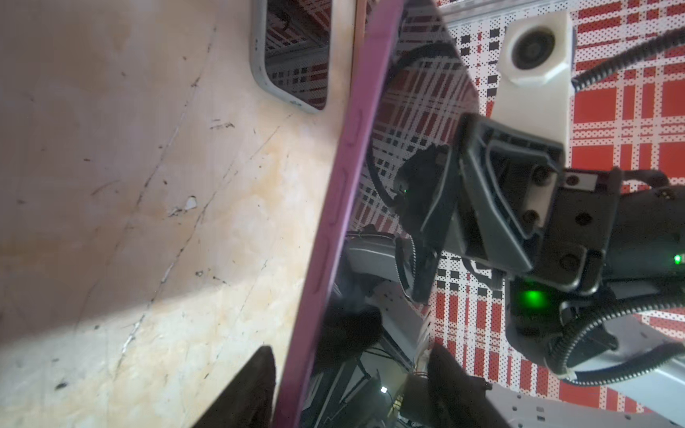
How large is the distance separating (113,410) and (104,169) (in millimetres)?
94

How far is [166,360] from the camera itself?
0.444 feet

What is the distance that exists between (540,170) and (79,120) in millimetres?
201

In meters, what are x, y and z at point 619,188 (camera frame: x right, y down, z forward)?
(0.141, -0.012, 0.130)

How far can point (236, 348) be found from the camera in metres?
0.172

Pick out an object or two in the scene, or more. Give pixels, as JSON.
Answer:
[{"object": "purple case", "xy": [336, 204]}]

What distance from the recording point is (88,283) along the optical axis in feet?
0.355

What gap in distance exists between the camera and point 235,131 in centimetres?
16.2

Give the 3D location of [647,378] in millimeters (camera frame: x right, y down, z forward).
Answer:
(247, 125, 209)

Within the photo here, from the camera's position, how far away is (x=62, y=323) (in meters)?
0.103

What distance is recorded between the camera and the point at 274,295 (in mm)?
198

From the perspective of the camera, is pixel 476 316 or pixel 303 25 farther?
pixel 476 316

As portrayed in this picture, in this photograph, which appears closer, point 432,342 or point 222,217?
point 222,217

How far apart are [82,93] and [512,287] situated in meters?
0.250

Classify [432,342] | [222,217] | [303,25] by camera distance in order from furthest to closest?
[432,342] > [303,25] > [222,217]

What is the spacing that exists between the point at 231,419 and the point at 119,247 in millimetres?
88

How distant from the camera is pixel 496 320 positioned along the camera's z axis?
660 millimetres

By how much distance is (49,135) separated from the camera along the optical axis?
9.6 centimetres
